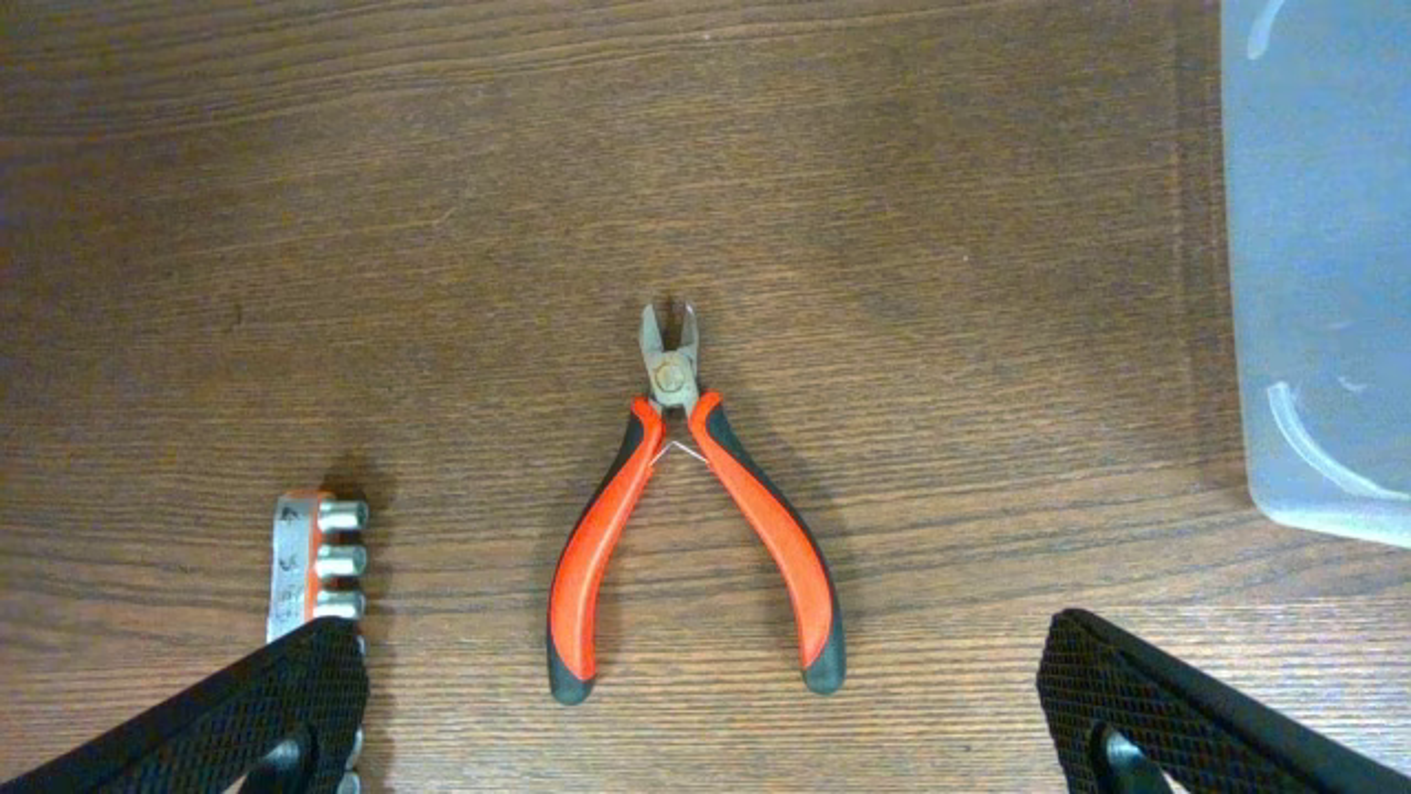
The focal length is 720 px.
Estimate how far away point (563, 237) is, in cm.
21.4
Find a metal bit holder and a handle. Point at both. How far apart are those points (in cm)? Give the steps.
Metal bit holder: pixel (320, 521), depth ≈ 19.8 cm
Handle: pixel (785, 537), depth ≈ 18.1 cm
Gap across the image ≈ 12.7 cm
Depth gap = 19.8 − 18.1 = 1.7 cm
Total distance = √(gap across the image² + depth gap²) = √(12.7² + 1.7²) = 12.8 cm
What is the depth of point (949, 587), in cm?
18.6
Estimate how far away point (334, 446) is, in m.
0.215
